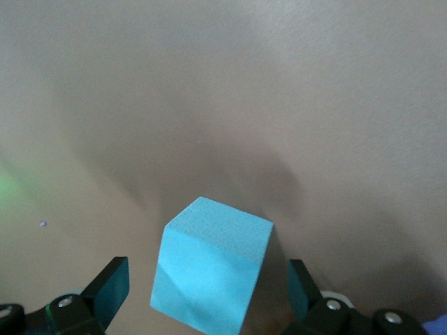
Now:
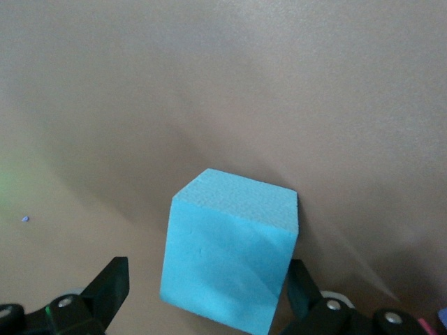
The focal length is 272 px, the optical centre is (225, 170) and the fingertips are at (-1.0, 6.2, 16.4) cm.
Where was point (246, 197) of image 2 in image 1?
[226, 227]
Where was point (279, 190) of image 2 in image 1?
[257, 221]
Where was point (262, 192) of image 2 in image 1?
[242, 223]
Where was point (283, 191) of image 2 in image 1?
[261, 222]
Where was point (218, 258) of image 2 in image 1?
[198, 278]
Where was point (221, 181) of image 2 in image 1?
[208, 210]
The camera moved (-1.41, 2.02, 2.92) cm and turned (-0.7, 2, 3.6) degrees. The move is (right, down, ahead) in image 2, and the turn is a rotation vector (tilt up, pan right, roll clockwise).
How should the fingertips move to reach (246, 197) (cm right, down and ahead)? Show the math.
In image 1: (226, 227)
Lens distortion: small
Corrected for the turn = (226, 227) rotated by (0.7, -2, -3.6) degrees = (220, 224)
Parallax in y = 224 - 197 = 27 px
Pixels from centre = 224 - 170 = 54 px
Depth = (focal length * move down - pixels from centre * move ahead) / parallax = (272 * 2.02 - 54 * 2.92) / 27 = (549.44 - 157.68) / 27 = 391.76 / 27 = 14.5 cm
Right of the camera = (x - centre x) * depth / focal length = (246 - 225) * 14.5 / 272 = 1.1 cm
Down from the camera = (y - centre y) * depth / focal length = (197 - 170) * 14.5 / 272 = 1.4 cm
Offset = (right, down, depth) - fingertips = (1.1, 1.4, 14.5) - (-1.0, 6.2, 16.4) = (2.1, -4.8, -1.9) cm
Would the fingertips close on that exact spot? no
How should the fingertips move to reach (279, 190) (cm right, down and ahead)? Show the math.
In image 1: (257, 221)
Lens distortion: small
Corrected for the turn = (257, 221) rotated by (0.7, -2, -3.6) degrees = (250, 216)
Parallax in x = 250 - 279 = -29 px
Pixels from centre = 250 - 225 = 25 px
Depth = (focal length * move right - pixels from centre * move ahead) / parallax = (272 * (-1.41) - 25 * 2.92) / (-29) = (-383.52 - 73) / (-29) = -456.52 / (-29) = 15.7 cm
Right of the camera = (x - centre x) * depth / focal length = (279 - 225) * 15.7 / 272 = 3.1 cm
Down from the camera = (y - centre y) * depth / focal length = (190 - 170) * 15.7 / 272 = 1.2 cm
Offset = (right, down, depth) - fingertips = (3.1, 1.2, 15.7) - (-1.0, 6.2, 16.4) = (4.1, -5.0, -0.7) cm
Would the fingertips close on that exact spot? no
